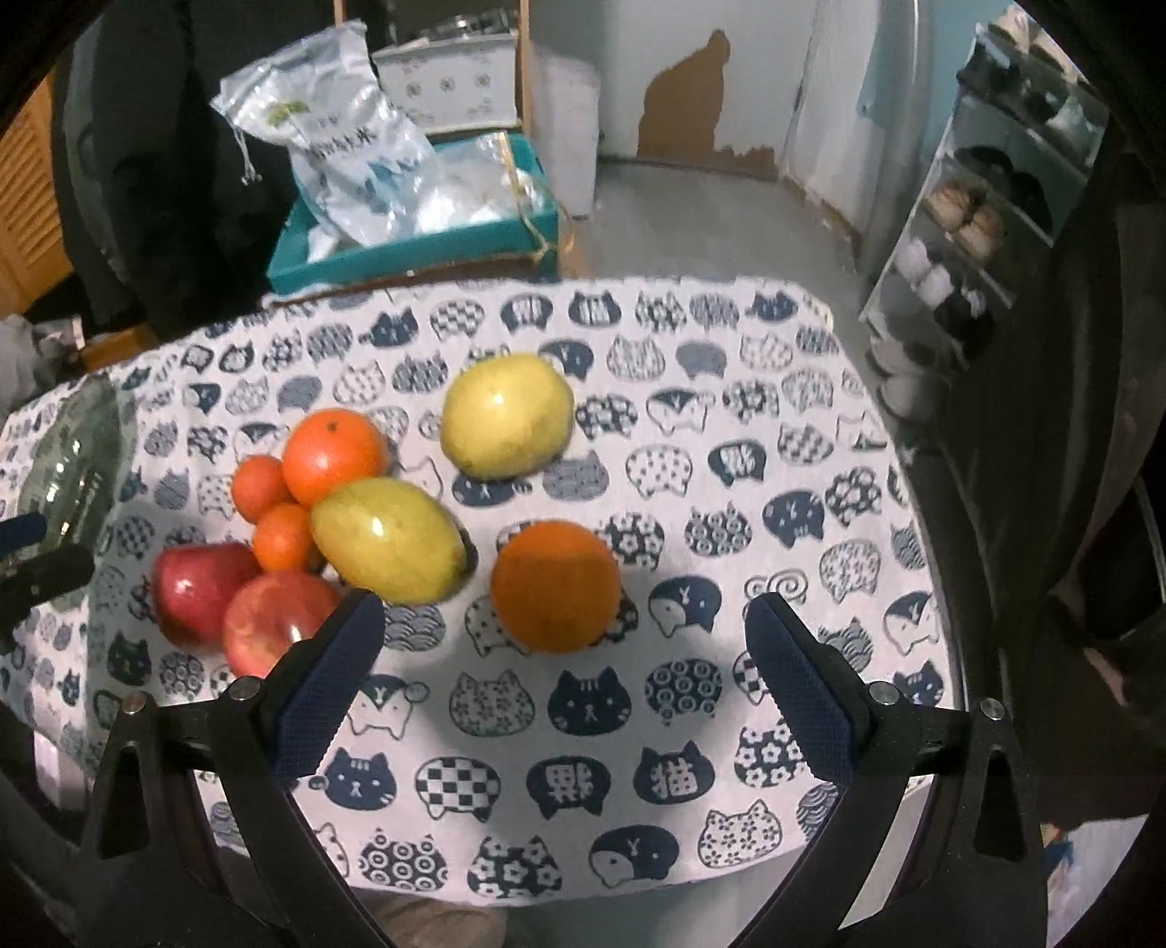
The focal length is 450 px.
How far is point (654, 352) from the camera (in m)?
0.317
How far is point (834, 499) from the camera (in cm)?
24.6
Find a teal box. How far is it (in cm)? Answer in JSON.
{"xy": [289, 271], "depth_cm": 40.4}
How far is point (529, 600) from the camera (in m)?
0.195
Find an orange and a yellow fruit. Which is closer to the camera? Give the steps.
Orange: pixel (556, 577), depth ≈ 19.6 cm
Yellow fruit: pixel (508, 416), depth ≈ 23.3 cm
Comparison: 19.6 < 23.3
Closer: orange
